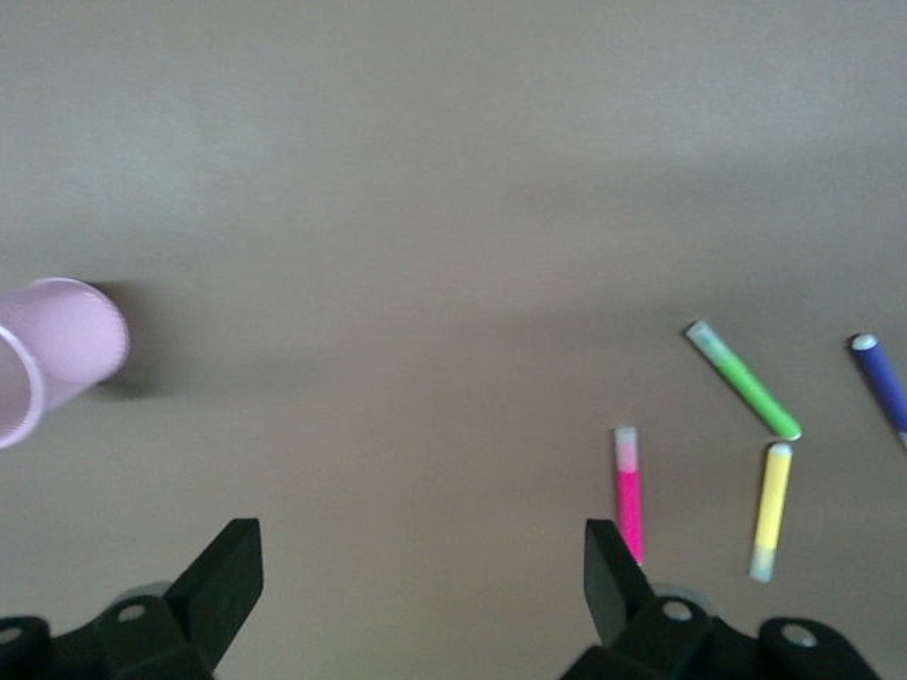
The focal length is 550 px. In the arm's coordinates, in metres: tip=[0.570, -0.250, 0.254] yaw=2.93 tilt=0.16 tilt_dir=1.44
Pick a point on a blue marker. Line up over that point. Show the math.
Blue marker: pixel (868, 350)
Where the gripper would land: (439, 344)
Error right in the picture ≈ 0.329 m
Error up in the picture ≈ -0.010 m
Picture right, in the arm's axes = (cos(yaw), sin(yaw)) = (cos(2.93), sin(2.93)) = (-0.978, 0.210)
Picture up, in the arm's axes = (-sin(yaw), cos(yaw)) = (-0.210, -0.978)
Move = error right × picture right + error up × picture up = 0.329 × (-0.978, 0.210) + (-0.010) × (-0.210, -0.978) = (-0.320, 0.079) m
New position = tip + move = (0.570, -0.250) + (-0.320, 0.079) = (0.250, -0.171) m
Distance to move = √((-0.320)² + 0.079²) = 0.330 m
Lined up to begin with (within 0.02 m)? 0.330 ≥ 0.02, so no
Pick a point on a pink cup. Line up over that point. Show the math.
Pink cup: pixel (64, 333)
Where the gripper would land: (439, 344)
Error right in the picture ≈ -0.236 m
Error up in the picture ≈ 0.028 m
Picture right, in the arm's axes = (cos(yaw), sin(yaw)) = (cos(2.93), sin(2.93)) = (-0.978, 0.210)
Picture up, in the arm's axes = (-sin(yaw), cos(yaw)) = (-0.210, -0.978)
Move = error right × picture right + error up × picture up = -0.236 × (-0.978, 0.210) + 0.028 × (-0.210, -0.978) = (0.225, -0.077) m
New position = tip + move = (0.570, -0.250) + (0.225, -0.077) = (0.795, -0.327) m
Distance to move = √(0.225² + (-0.077)²) = 0.238 m
Lined up to begin with (within 0.02 m)? 0.238 ≥ 0.02, so no
